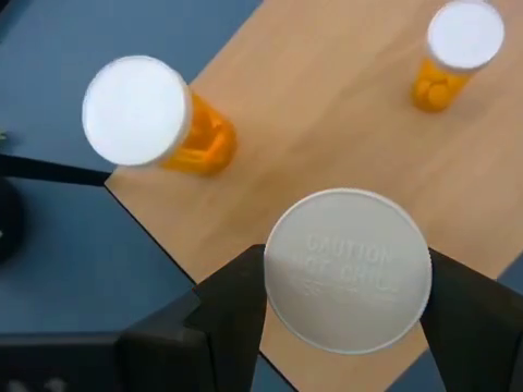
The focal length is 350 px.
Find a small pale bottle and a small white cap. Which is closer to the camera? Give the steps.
Small pale bottle: at (465, 26), depth ~ 12.8 cm
Small white cap: at (347, 257), depth ~ 8.9 cm
Depths: 8.9 < 12.8
Answer: small white cap
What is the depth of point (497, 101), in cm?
19.9
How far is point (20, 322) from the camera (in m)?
0.305
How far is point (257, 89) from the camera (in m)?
0.212
